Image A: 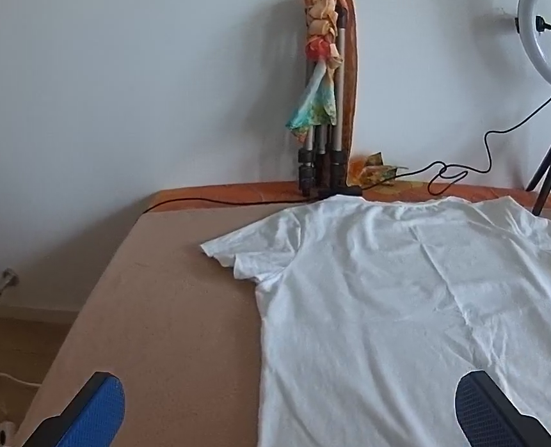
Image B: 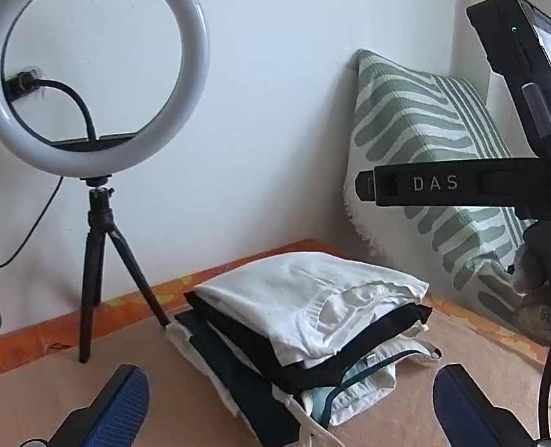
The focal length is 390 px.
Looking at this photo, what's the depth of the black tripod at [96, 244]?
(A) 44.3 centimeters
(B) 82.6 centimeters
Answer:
(A) 44.3 centimeters
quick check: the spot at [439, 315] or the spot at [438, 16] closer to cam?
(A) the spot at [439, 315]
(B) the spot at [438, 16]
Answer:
(A) the spot at [439, 315]
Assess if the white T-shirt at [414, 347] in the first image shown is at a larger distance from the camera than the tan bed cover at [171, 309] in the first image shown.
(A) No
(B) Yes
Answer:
(A) No
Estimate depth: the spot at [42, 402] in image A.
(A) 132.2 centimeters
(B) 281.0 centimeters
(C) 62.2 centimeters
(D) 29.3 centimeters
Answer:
(D) 29.3 centimeters
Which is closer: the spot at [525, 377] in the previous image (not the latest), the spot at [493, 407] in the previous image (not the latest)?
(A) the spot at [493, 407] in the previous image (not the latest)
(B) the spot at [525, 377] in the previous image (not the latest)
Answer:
(A) the spot at [493, 407] in the previous image (not the latest)
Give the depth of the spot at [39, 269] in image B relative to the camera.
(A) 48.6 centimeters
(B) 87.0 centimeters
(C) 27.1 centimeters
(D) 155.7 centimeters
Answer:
(A) 48.6 centimeters
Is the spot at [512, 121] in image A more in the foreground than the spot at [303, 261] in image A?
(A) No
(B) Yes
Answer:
(A) No
